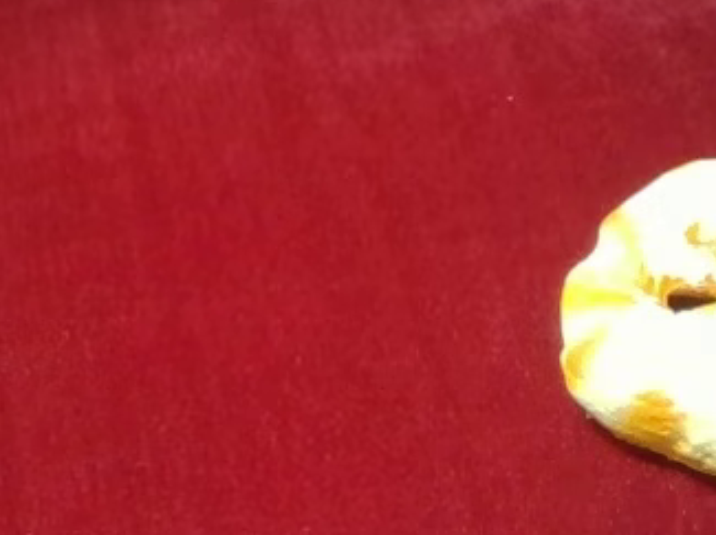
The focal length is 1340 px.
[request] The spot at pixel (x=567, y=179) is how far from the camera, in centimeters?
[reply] 47.3 cm
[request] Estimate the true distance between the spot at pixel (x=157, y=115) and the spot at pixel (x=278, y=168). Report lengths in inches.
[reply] 2.1 in
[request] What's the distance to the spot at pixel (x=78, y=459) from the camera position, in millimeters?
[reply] 416 mm
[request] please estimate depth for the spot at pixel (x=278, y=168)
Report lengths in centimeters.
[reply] 48.4 cm
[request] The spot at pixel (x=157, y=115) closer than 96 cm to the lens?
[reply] yes
